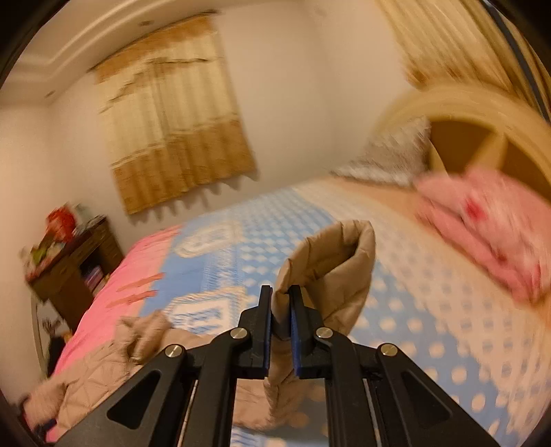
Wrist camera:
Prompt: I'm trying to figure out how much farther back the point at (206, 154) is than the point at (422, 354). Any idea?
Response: About 1.54 m.

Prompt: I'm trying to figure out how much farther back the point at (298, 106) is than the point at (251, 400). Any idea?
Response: About 1.53 m.

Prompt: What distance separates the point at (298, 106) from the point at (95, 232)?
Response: My estimate is 2.49 m.

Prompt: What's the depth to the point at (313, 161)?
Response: I'd say 2.05 m.

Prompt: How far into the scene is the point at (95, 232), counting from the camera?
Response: That's 1.66 m.

